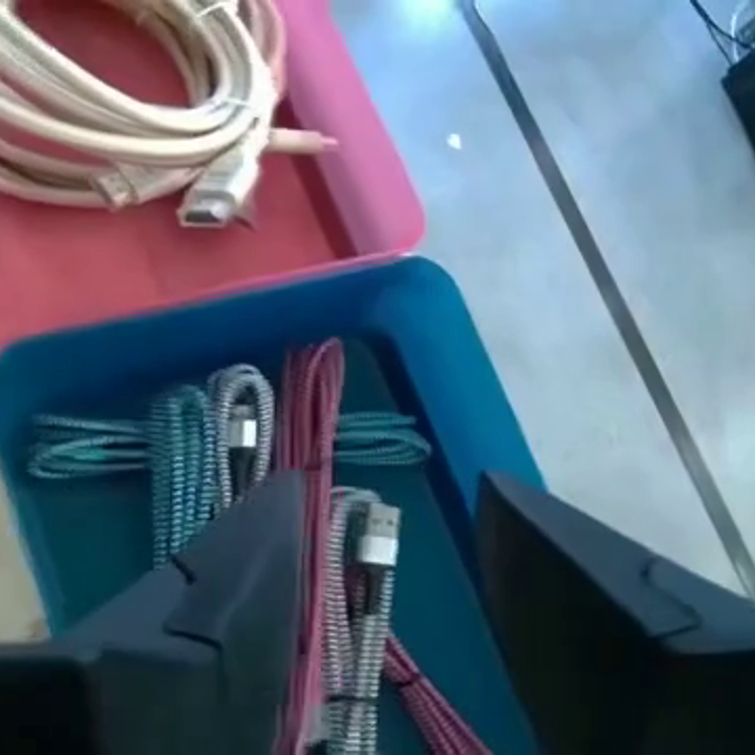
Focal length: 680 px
distance, fingertips to the shallow pink plastic bin near (49, 269) (centimetres):
22.6
lateral correction for the blue bin near (91, 370) (centimetres):
9.6 to the left
